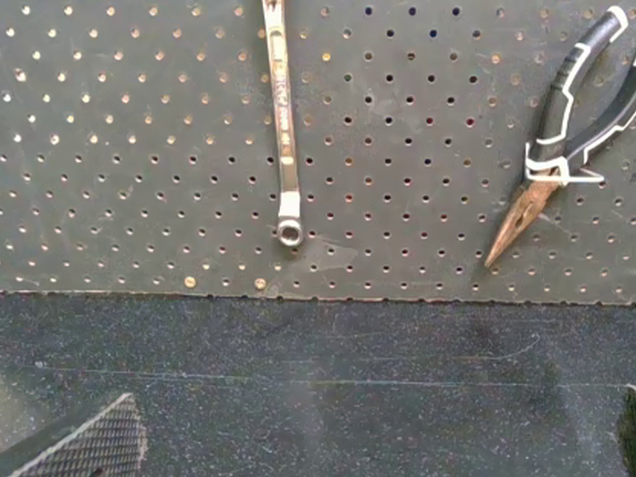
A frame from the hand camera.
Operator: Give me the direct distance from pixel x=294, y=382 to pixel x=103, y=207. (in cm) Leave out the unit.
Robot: 18.8
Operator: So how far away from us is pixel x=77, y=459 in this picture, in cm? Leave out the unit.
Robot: 8.6
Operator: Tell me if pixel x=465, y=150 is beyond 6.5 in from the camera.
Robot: Yes
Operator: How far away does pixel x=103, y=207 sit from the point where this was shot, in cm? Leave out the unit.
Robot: 36.9
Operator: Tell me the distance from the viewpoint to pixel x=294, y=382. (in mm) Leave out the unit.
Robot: 305
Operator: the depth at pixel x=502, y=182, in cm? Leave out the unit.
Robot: 32.1
